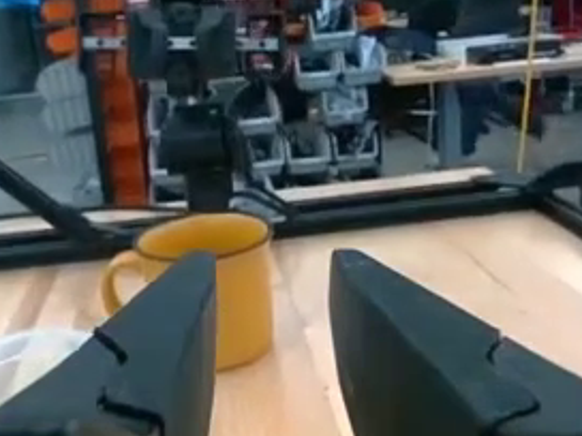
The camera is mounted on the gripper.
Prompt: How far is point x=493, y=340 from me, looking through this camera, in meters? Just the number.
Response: 0.079

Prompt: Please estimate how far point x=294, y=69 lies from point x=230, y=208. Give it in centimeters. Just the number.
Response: 163.9

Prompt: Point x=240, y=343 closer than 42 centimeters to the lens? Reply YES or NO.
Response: NO.

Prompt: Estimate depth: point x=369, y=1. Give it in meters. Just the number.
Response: 2.346

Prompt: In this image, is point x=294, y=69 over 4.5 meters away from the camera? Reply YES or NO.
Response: NO.

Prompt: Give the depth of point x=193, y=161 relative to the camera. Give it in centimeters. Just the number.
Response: 74.1

